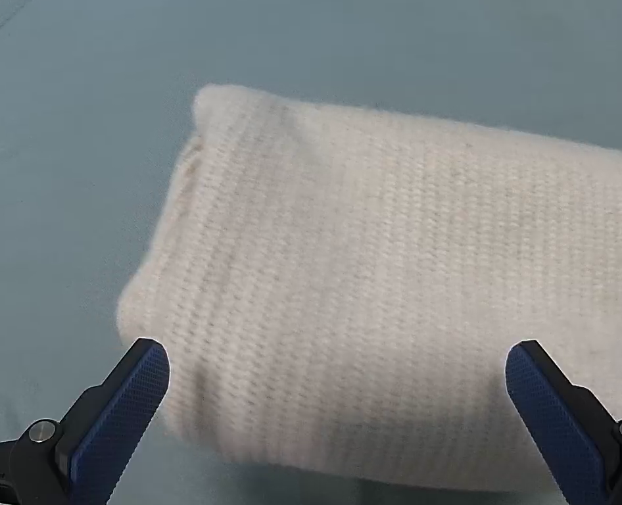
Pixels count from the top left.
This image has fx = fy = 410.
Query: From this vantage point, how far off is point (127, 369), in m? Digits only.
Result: 0.096
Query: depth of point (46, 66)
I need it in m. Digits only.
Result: 0.331
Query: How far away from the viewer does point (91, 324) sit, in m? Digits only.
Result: 0.221
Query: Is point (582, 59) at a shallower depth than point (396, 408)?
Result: no
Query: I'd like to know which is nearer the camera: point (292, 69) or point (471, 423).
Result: point (471, 423)
